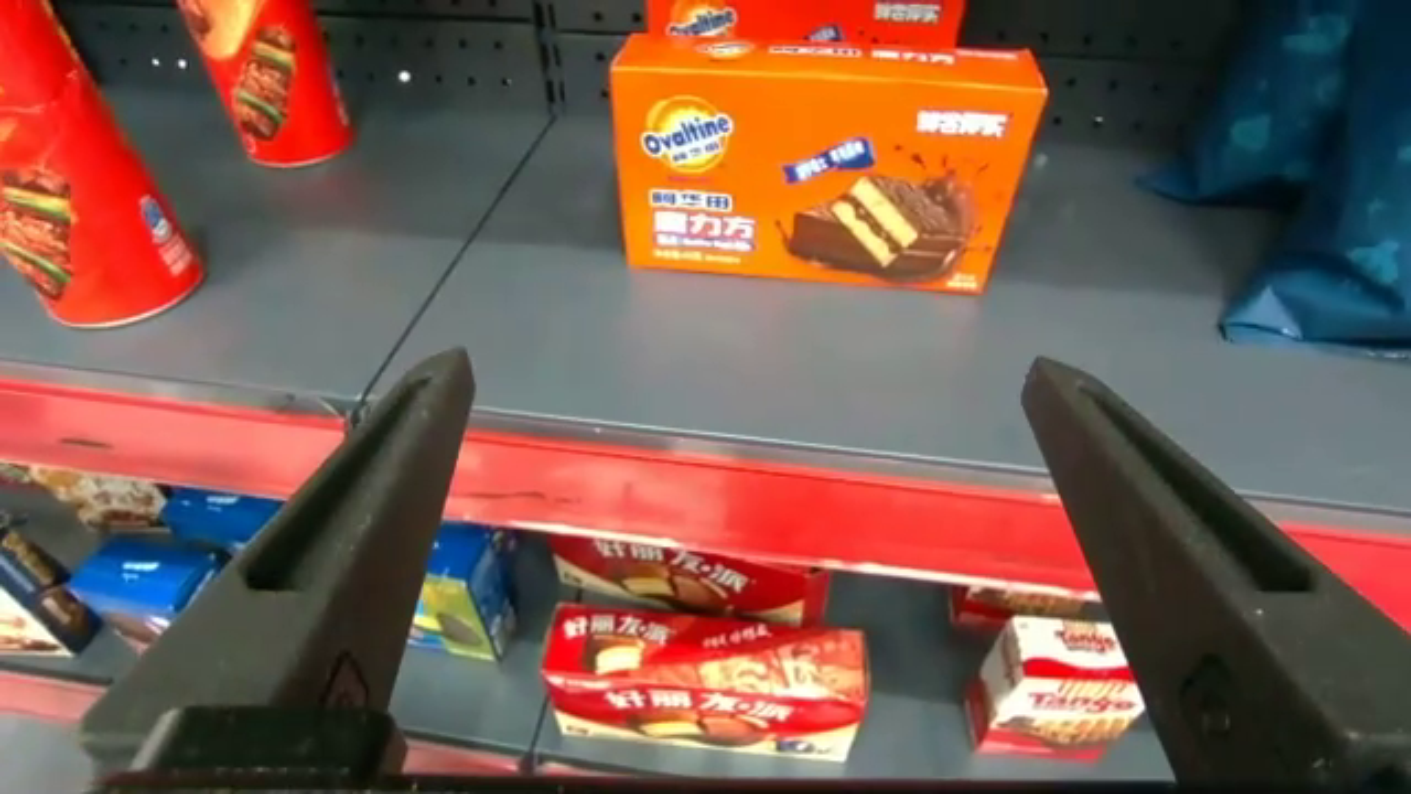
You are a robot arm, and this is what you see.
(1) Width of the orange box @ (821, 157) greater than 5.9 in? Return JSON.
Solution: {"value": false}
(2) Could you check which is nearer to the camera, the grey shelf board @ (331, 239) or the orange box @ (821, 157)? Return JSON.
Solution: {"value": "orange box"}
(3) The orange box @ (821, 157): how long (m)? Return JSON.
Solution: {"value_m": 0.189}
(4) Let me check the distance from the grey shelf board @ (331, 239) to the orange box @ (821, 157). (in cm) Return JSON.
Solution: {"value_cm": 26.2}
